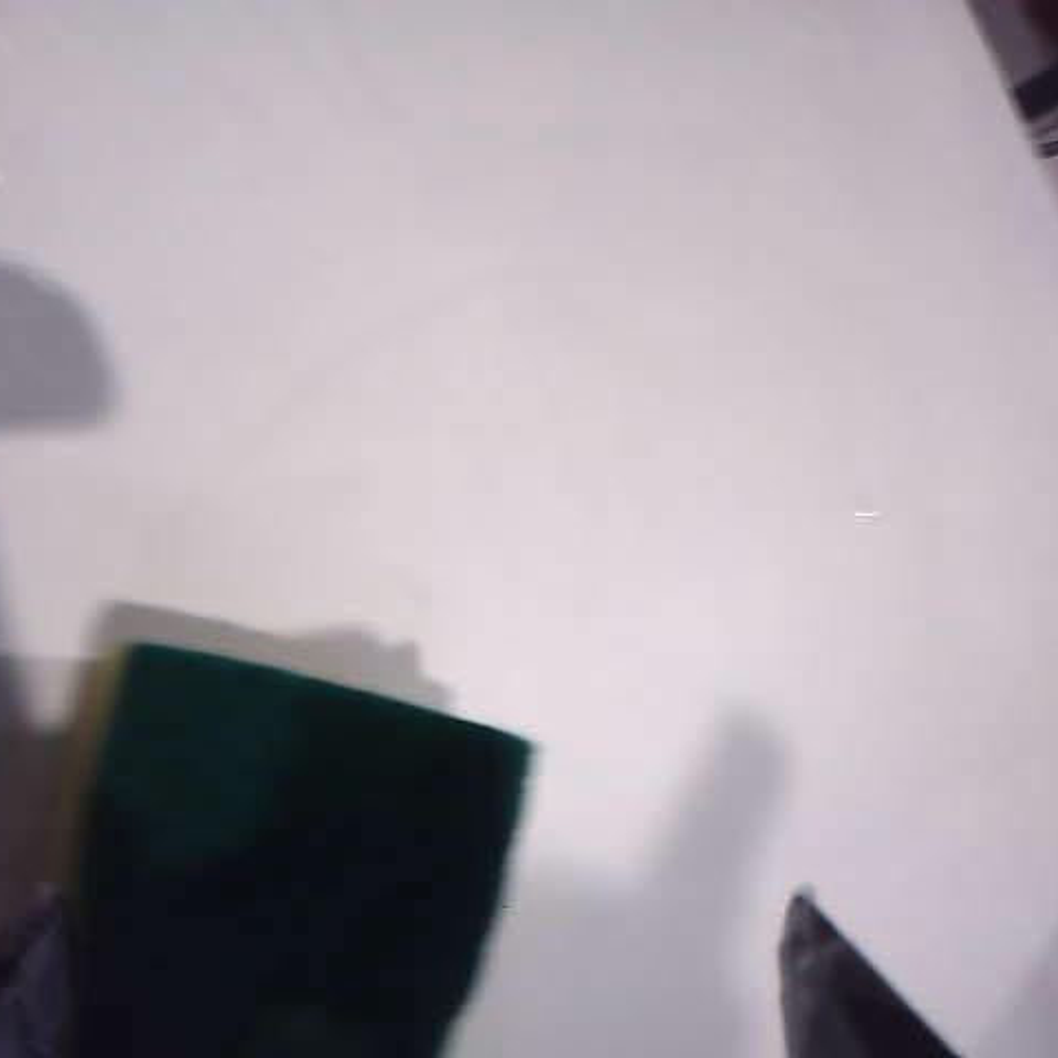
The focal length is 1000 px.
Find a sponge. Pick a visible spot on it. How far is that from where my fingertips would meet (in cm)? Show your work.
Where the fingertips would meet: at (423, 932), depth ≈ 9.5 cm
Sponge: at (294, 862), depth ≈ 14.2 cm
Forward = object depth - fingertip depth = 14.2 - 9.5 = 4.7 cm
Right of the fingertips ≈ -2.3 cm
Down from the fingertips ≈ 0.9 cm
Distance = sqrt(forward^2 + right^2 + down^2) = sqrt(4.7^2 + (-2.3)^2 + 0.9^2) = 5.3 cm
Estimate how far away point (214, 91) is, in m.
0.20
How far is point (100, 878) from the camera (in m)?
0.13
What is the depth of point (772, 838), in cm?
24.0
